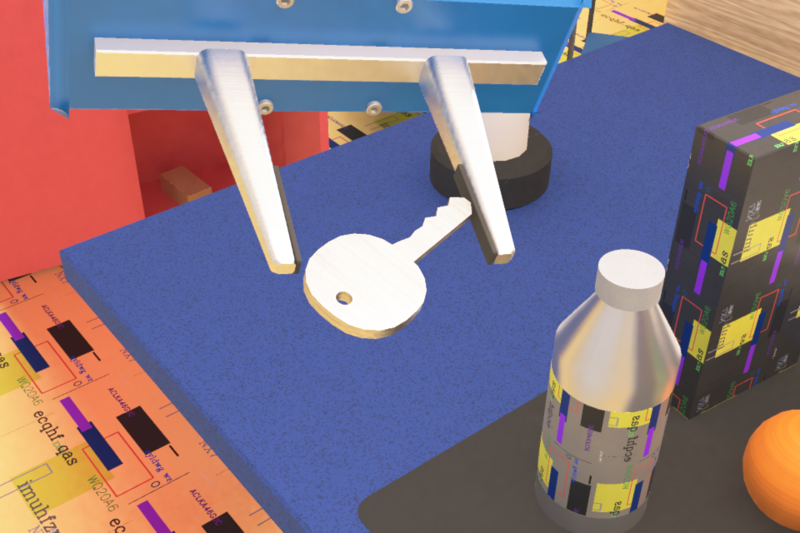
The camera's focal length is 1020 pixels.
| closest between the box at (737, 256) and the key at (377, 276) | the key |
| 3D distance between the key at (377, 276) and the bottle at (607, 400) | 10 in |
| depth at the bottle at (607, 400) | 19 in |
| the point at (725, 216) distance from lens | 21 in |
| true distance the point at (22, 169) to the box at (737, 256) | 58 in |
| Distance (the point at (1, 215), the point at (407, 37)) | 64 in |
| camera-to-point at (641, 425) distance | 19 in |
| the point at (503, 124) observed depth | 30 in |
